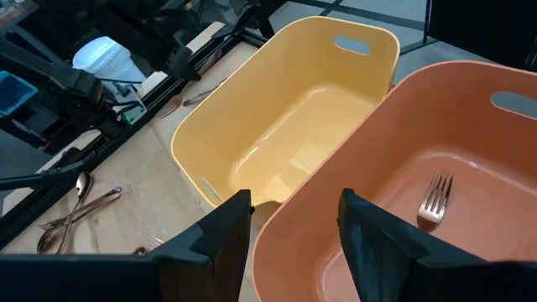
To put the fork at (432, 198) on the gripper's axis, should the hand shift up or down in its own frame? down
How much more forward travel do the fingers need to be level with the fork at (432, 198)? around 16 cm
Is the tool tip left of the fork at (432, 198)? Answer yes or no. yes
